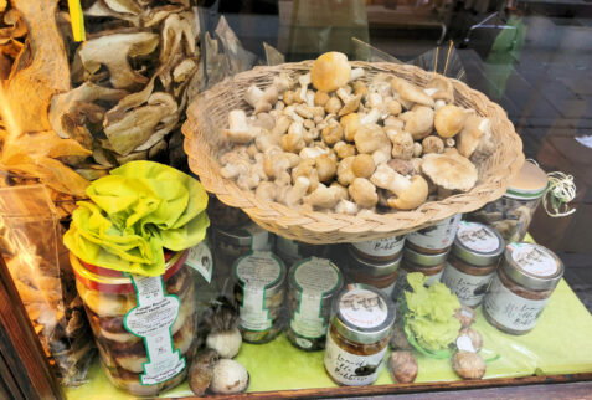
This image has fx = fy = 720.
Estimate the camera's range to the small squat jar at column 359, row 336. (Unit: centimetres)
77.1 centimetres
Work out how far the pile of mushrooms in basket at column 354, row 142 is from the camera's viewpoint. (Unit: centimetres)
80.1 centimetres
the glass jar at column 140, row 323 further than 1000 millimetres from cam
No
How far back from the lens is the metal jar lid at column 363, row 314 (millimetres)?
781 millimetres
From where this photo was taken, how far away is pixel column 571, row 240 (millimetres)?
1046 millimetres
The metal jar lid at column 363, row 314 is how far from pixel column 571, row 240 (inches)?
16.8 inches
